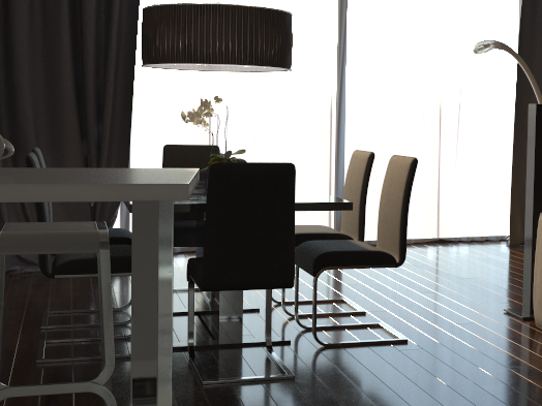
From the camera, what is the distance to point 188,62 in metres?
4.56

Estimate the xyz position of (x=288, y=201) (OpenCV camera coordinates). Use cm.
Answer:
(8, -1, 398)

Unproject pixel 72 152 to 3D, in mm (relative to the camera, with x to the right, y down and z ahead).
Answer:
(-1529, -398, 7240)

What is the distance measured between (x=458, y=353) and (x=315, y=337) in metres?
0.72

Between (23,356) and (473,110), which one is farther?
(473,110)

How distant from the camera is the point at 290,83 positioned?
7.93 metres

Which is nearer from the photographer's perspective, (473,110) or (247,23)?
(247,23)

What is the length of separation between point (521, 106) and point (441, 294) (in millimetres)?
2947

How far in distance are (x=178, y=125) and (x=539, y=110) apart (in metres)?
3.38

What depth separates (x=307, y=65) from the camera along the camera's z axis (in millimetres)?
7911

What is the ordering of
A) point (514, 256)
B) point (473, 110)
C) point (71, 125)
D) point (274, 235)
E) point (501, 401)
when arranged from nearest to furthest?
point (501, 401) < point (274, 235) < point (71, 125) < point (514, 256) < point (473, 110)

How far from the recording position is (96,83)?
7.28 meters

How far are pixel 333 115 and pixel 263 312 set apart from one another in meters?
3.02

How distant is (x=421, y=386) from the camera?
13.0 ft

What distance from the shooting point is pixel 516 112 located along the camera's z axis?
8.18 m

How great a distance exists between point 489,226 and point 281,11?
4635 millimetres

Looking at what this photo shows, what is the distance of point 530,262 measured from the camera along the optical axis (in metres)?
5.32

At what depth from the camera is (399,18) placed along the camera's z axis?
8106mm

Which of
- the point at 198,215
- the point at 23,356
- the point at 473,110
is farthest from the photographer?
the point at 473,110

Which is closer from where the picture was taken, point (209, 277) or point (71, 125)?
point (209, 277)

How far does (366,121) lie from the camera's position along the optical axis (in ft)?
26.8

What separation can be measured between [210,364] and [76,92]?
3.58 meters

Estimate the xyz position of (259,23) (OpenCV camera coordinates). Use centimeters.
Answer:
(-6, -91, 459)
